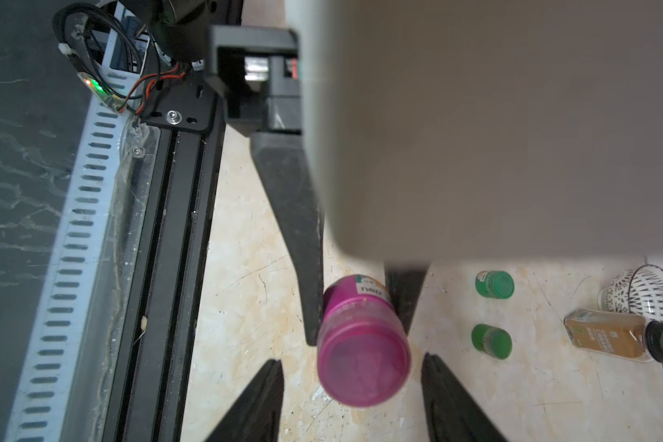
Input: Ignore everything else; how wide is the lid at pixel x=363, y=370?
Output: 3.2 cm
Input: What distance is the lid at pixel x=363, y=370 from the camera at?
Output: 9.4 cm
